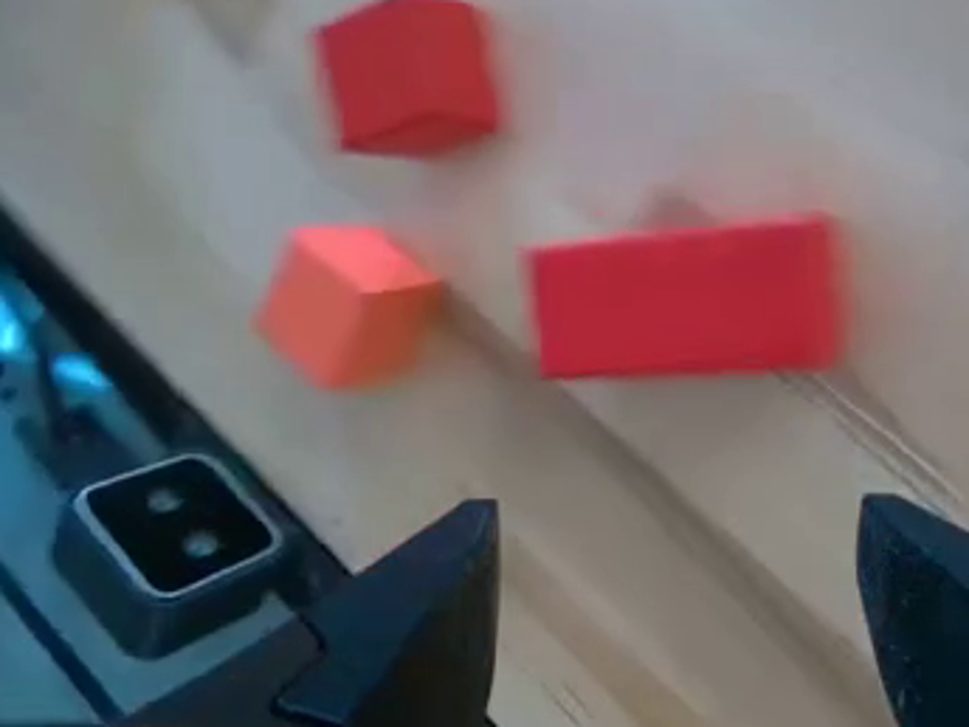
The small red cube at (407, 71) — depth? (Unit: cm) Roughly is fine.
20 cm

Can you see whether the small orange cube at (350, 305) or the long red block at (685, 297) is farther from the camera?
the small orange cube

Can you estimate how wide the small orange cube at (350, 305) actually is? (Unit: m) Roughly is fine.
0.04 m

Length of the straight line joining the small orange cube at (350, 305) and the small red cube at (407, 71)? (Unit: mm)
56 mm

